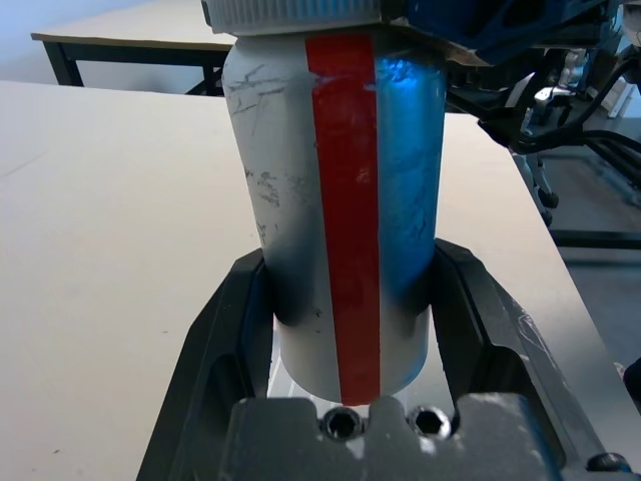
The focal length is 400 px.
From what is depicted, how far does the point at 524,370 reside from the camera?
0.07 meters

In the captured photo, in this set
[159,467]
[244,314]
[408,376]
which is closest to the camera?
[159,467]

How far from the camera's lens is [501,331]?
0.08 metres

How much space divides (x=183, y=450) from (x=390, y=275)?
58mm

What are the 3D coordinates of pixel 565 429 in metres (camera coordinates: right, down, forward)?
(0.039, 0.030, 0.062)

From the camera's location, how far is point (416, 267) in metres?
0.10

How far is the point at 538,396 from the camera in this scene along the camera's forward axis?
67mm

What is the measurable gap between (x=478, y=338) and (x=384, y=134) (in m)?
0.04

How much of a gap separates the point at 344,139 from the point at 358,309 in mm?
44

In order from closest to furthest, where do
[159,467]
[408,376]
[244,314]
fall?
[159,467] < [244,314] < [408,376]

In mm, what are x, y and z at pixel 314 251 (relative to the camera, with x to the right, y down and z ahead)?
(-1, 2, 92)

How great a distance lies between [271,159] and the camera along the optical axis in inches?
3.26

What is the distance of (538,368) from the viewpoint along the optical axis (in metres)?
0.07

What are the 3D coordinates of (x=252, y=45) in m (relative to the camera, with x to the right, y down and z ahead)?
(-0.013, -0.038, 0.076)

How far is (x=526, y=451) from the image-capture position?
0.180 ft

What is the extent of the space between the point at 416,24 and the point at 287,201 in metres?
0.04

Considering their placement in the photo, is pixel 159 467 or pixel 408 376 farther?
pixel 408 376

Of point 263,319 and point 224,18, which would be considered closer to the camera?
point 224,18

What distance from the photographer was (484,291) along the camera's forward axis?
0.09 m

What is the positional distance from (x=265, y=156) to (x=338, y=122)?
18 mm

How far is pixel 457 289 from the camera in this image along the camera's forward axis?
9.4 centimetres
